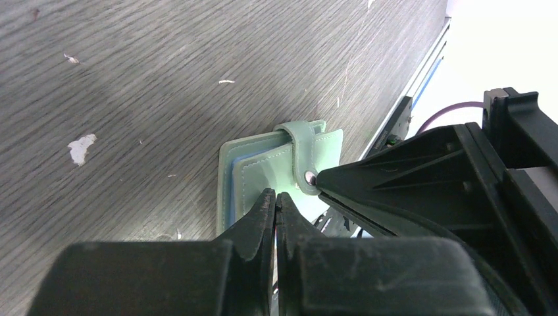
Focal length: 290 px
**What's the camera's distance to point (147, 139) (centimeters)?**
10.8

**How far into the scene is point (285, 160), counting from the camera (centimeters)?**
16.0

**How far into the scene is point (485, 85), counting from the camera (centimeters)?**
53.3

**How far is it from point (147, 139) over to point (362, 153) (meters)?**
0.257

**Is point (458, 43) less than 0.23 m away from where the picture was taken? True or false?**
false

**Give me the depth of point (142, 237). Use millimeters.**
119

